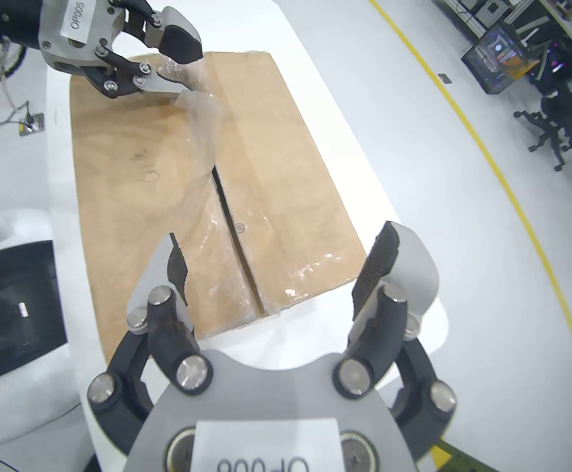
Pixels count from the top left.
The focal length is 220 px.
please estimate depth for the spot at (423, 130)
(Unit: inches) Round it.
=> approximately 57 inches
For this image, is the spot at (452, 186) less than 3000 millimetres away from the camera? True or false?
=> true
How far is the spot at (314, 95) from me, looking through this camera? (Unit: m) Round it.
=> approximately 0.49 metres
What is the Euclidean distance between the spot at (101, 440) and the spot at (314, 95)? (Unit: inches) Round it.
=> approximately 28 inches
